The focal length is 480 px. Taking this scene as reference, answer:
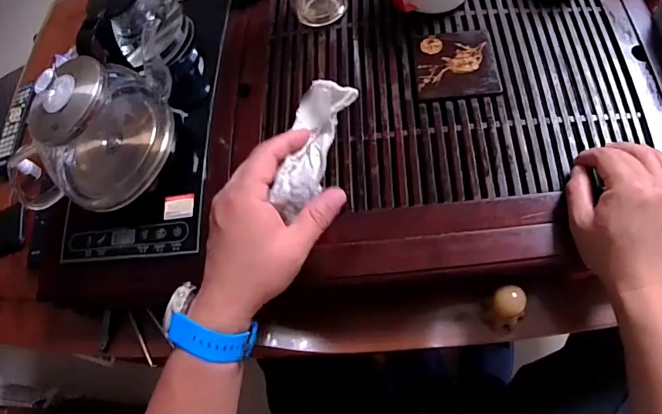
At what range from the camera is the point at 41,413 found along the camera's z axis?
817 mm

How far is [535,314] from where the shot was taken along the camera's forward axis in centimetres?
46.2

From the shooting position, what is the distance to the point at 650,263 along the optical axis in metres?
0.308

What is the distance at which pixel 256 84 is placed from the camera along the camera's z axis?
20.11 inches

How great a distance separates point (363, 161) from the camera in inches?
17.79

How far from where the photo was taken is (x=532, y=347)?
106.4cm

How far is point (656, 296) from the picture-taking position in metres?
0.305

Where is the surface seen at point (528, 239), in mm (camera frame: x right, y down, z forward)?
(164, 28, 371)

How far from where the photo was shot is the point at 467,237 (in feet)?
1.260

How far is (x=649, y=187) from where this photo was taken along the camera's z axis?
30.3cm

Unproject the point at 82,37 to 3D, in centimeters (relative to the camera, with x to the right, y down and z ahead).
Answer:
(-28.2, -18.3, 45.2)

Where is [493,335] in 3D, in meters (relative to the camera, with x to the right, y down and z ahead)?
(0.158, 0.128, 0.437)
